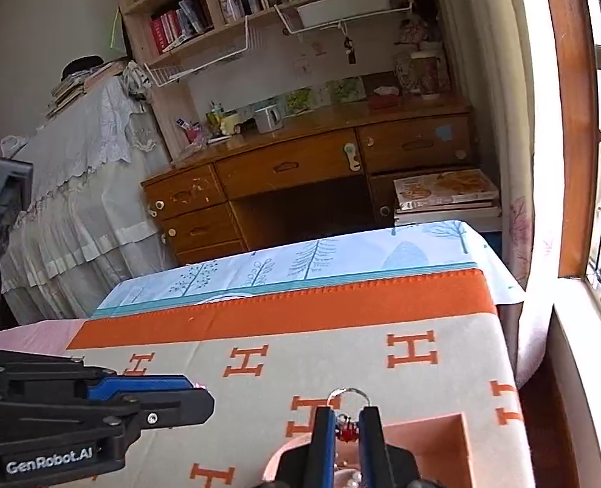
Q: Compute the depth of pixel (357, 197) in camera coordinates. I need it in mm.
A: I'd say 1386 mm.
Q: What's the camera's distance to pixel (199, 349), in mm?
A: The depth is 429 mm.
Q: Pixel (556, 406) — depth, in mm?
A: Its depth is about 718 mm.
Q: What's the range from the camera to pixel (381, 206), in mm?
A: About 1180 mm.
